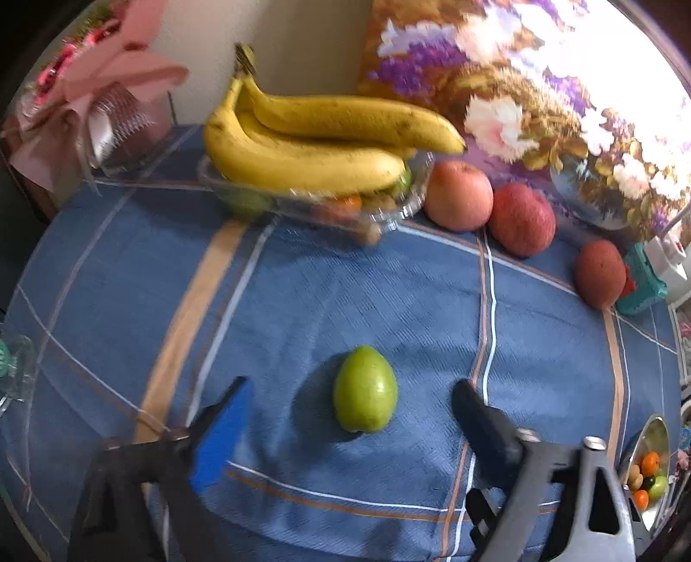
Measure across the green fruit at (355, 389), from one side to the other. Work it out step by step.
True size ≈ 3.7 cm
Edge pixels: (333, 389), (397, 389)
Size in pixels = 397 − 333 = 64 px
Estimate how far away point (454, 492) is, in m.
0.138
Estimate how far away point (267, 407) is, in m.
0.155
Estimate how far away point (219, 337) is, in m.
0.172
